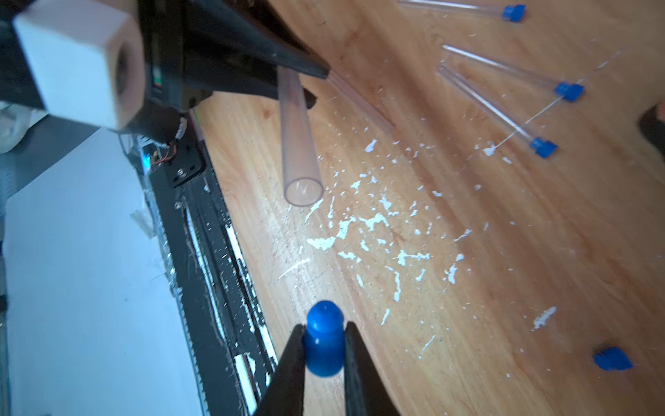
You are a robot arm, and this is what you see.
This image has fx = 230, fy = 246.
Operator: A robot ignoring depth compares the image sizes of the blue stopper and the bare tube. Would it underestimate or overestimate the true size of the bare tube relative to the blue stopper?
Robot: Underestimate
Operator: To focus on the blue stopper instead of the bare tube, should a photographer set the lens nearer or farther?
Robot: Nearer
